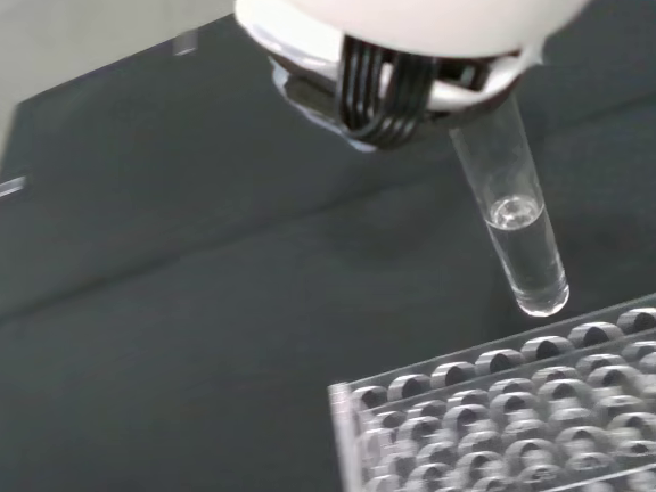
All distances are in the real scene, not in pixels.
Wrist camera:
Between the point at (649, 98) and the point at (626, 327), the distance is 19.1 cm.
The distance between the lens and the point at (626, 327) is 40.4 cm.
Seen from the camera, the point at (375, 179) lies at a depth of 55.9 cm.
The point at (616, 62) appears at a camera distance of 53.6 cm.
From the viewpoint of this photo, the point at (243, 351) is 50.8 cm away.
